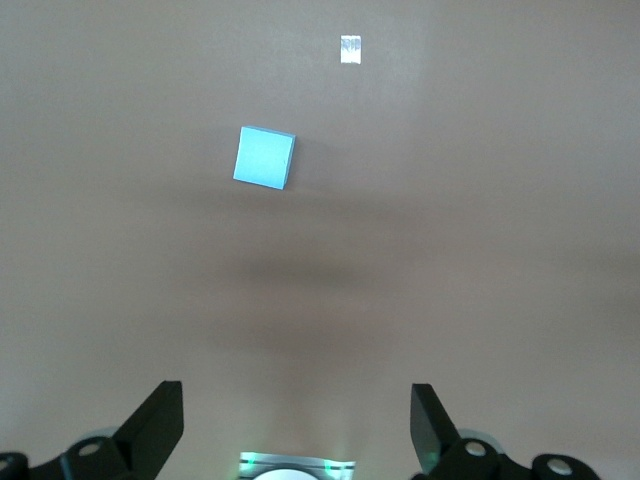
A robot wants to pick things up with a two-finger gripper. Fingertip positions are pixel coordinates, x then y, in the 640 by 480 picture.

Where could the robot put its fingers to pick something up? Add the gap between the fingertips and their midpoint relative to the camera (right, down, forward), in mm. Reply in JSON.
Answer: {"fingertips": [[234, 148], [297, 162]], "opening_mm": 80, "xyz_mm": [-71, -110, 481]}

